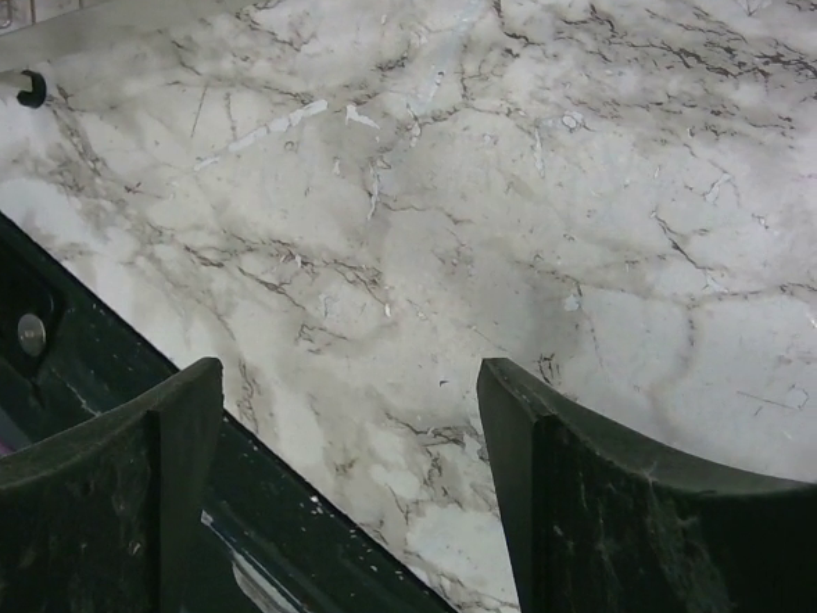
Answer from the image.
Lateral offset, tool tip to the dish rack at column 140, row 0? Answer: 86 mm left
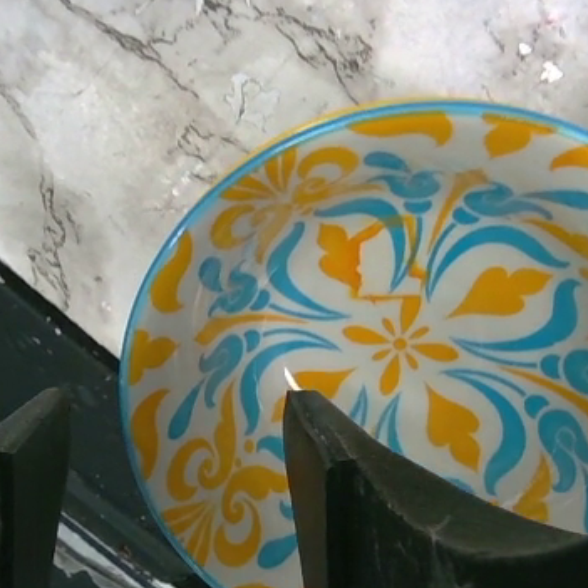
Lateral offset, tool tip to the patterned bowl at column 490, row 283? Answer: 76 mm right
